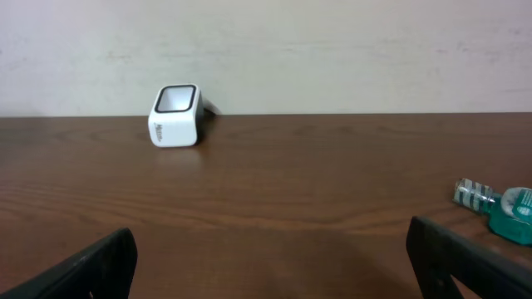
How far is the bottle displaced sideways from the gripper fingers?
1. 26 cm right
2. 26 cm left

1

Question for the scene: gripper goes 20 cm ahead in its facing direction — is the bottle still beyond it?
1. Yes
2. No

2

